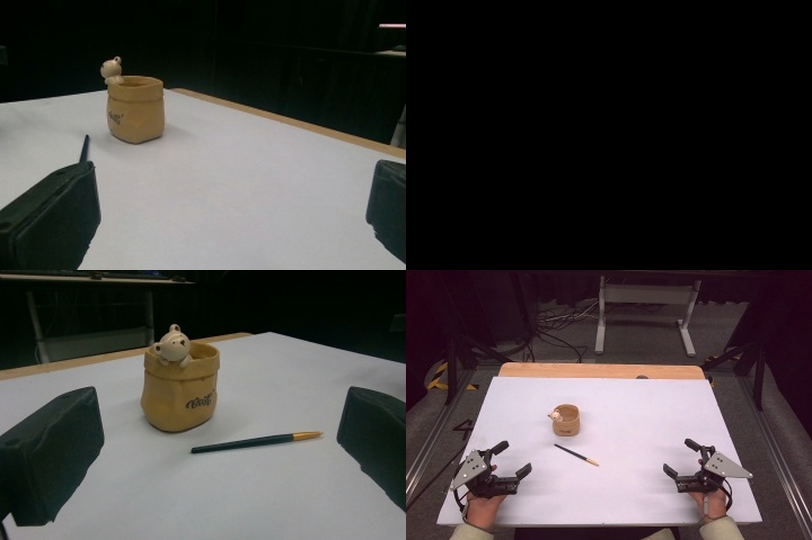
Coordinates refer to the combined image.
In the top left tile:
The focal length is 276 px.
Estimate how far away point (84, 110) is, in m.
0.49
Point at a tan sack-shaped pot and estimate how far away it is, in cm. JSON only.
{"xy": [134, 108], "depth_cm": 35.1}
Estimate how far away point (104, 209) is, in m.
0.24
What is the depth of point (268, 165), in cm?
33.0
